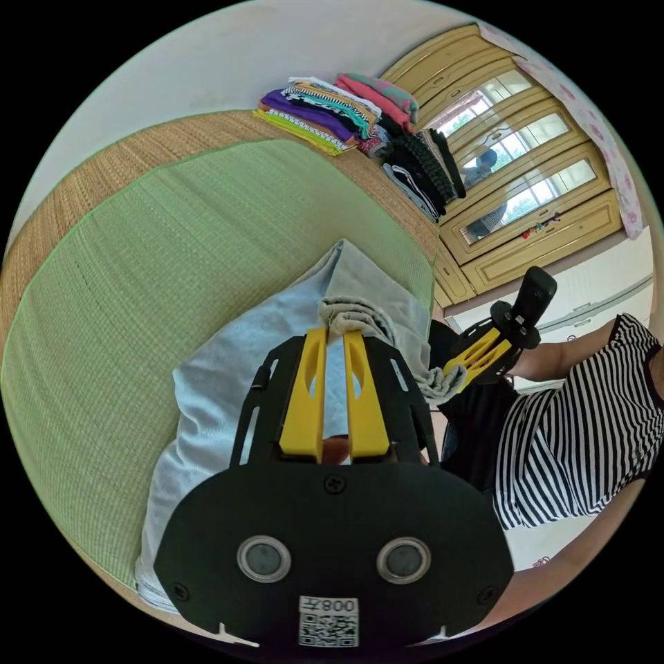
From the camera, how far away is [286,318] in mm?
330

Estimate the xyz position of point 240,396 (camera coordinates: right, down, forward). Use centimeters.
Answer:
(-13.9, 8.4, 25.6)

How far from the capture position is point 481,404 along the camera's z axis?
0.511 m

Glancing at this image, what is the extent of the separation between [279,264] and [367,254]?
0.954ft

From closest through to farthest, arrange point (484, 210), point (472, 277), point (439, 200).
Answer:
1. point (439, 200)
2. point (484, 210)
3. point (472, 277)

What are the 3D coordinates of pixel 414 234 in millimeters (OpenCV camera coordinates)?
(389, -511, 826)

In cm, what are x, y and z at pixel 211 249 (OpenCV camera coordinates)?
(-24.3, -17.6, 31.0)

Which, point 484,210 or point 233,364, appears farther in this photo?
point 484,210

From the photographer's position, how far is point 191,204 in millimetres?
296

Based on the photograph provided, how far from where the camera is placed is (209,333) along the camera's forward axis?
0.918ft

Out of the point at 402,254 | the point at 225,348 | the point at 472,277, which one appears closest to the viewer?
the point at 225,348

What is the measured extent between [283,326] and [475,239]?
7.390 ft

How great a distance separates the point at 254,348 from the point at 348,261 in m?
0.296

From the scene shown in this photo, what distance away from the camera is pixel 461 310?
226.3 cm

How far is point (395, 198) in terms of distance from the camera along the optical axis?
34.78 inches

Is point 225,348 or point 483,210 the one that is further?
point 483,210

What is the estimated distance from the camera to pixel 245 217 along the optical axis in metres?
0.370

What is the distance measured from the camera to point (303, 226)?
456mm

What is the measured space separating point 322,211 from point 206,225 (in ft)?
1.123

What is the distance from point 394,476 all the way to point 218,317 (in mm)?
337

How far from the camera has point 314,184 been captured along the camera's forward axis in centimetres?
53.9

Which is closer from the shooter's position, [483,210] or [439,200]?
[439,200]

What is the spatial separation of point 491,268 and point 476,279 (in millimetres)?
237
